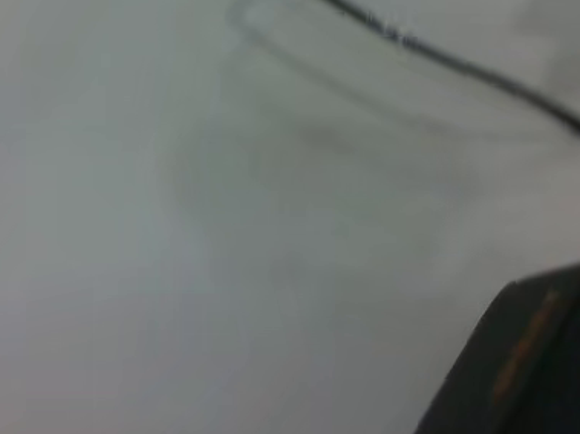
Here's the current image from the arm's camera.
From this vantage point, how far off is the surface at (355, 48)? [metres] Just the number.
0.352
Which is nearest the camera out of the surface at (149, 398) and the surface at (144, 37)?
surface at (149, 398)
I want to know how far the surface at (236, 327) is from the camera. [metres] Just the number.
0.315
distance from camera to the surface at (374, 20)? [metres] Just the number.
0.353
Quick one: depth of the surface at (3, 259)? [metres] Just the number.
0.350
does the surface at (75, 303) sit further than 0.2 m away from the lens
yes
What's the distance between the surface at (236, 327) and the surface at (374, 20)? [metres] Just the number.
0.128
